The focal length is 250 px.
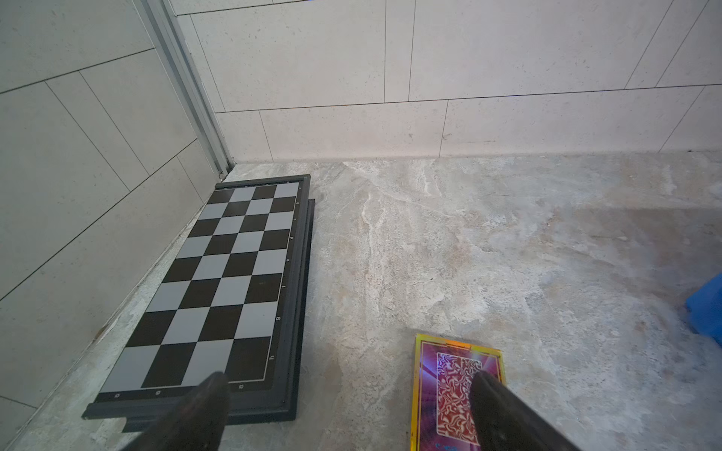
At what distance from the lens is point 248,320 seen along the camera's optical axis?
0.189m

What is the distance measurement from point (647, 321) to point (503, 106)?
11.41 inches

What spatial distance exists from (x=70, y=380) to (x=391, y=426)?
261mm

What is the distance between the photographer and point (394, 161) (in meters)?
0.397

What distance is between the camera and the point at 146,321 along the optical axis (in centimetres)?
19.5

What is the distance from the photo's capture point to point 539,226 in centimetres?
27.6

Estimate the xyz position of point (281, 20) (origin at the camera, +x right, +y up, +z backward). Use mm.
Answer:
(-98, 262, -336)

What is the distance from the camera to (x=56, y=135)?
25.1 centimetres

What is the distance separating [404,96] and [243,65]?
245 mm

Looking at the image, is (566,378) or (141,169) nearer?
(566,378)

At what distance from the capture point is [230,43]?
1.185ft

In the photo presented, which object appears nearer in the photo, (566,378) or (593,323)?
(566,378)

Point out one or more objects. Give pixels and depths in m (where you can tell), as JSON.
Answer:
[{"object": "bin", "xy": [707, 308]}, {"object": "shiny patterned card", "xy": [457, 390], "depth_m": 0.162}, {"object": "folded chessboard", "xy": [226, 281], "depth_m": 0.216}]

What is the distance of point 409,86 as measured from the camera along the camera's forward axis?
1.200 feet

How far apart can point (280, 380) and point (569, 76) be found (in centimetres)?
46.9

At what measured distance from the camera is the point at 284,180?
0.318 meters

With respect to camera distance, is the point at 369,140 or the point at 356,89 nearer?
the point at 356,89

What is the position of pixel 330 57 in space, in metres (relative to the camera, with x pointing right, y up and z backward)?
(-0.034, 0.229, -0.357)
